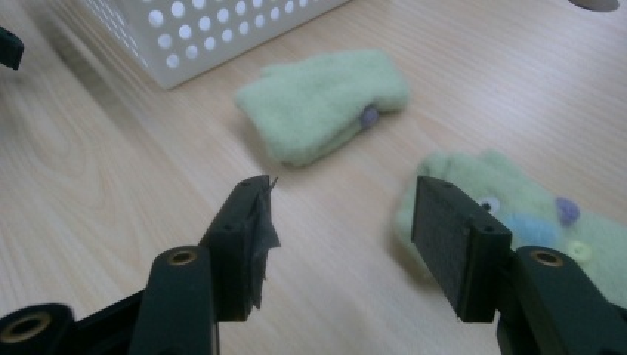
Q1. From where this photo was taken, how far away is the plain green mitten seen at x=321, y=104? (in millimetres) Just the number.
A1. 200

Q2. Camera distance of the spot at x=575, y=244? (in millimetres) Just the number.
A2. 159

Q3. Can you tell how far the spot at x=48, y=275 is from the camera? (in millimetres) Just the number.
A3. 162

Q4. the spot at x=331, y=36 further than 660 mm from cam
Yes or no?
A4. No.

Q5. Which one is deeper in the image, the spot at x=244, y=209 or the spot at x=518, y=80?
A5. spot at x=518, y=80

